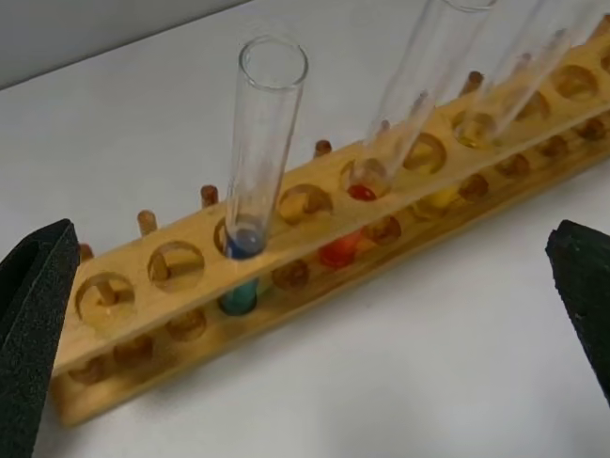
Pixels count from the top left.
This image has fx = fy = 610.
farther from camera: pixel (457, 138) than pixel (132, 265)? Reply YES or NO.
YES
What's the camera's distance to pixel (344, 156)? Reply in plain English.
The depth of pixel (344, 156) is 27.0 centimeters.
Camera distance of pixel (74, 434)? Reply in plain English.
The depth at pixel (74, 434) is 28.5 centimeters.
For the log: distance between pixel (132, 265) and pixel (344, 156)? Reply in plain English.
A string stretched from pixel (132, 265) to pixel (344, 156) would measure 10.3 centimeters.
